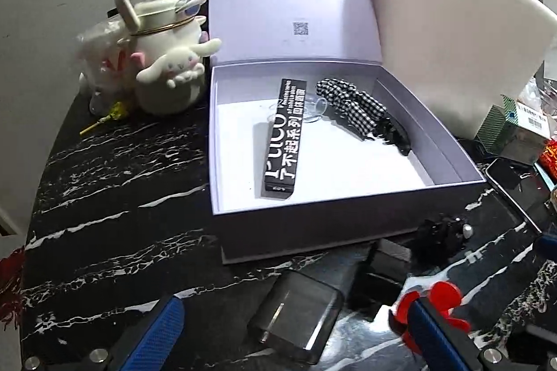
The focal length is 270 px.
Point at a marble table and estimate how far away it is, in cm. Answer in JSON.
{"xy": [125, 229], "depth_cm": 20.8}
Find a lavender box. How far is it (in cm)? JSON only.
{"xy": [339, 167], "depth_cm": 26.4}
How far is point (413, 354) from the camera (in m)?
0.165
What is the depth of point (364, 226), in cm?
20.2
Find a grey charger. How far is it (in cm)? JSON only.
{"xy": [296, 320], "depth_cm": 14.2}
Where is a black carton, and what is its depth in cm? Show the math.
Pixel: (283, 140)
Endpoints: (269, 137), (300, 141)
Size in pixels = √((300 - 269)² + (141 - 137)²) = 31 px
Real size ≈ 2.7 cm
Depth = focal length × real size / size in pixels = 270 × 2.7 / 31 = 23.5 cm
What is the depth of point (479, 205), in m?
0.256
